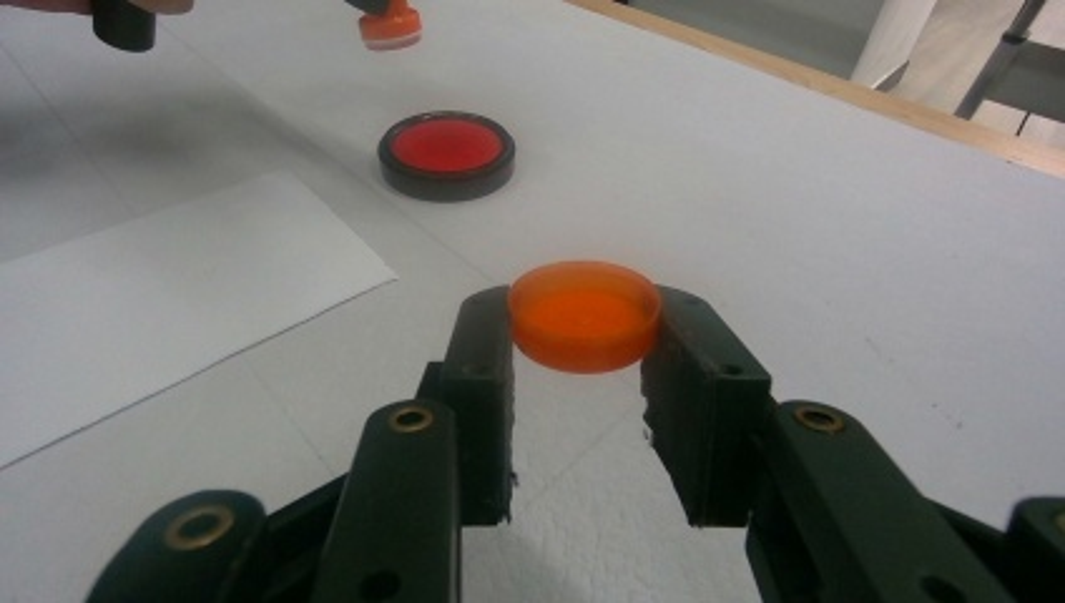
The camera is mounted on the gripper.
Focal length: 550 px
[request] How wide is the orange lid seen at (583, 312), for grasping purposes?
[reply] 2.2 cm
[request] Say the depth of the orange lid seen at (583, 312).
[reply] 8.7 cm
